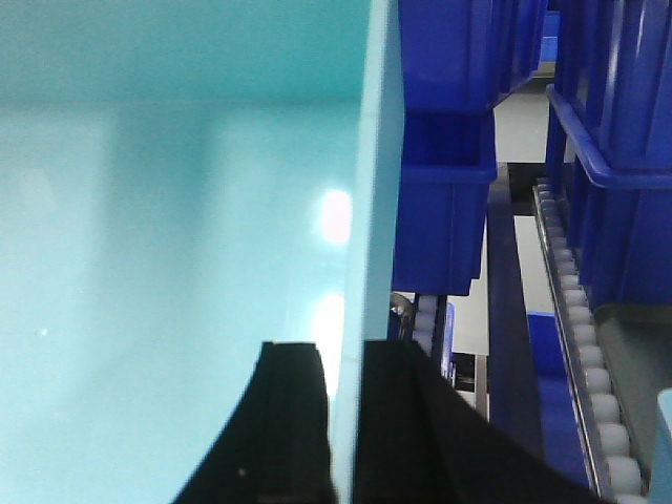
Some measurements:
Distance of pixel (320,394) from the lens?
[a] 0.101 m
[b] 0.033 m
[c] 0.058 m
a

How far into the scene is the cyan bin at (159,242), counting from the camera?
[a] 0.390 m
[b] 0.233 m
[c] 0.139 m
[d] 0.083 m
b

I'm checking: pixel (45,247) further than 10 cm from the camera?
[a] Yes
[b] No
a

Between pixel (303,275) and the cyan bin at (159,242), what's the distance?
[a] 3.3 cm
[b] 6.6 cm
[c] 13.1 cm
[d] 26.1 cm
b

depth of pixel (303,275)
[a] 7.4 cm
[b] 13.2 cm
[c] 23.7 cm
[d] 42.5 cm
c

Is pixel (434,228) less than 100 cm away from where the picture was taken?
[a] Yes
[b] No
a

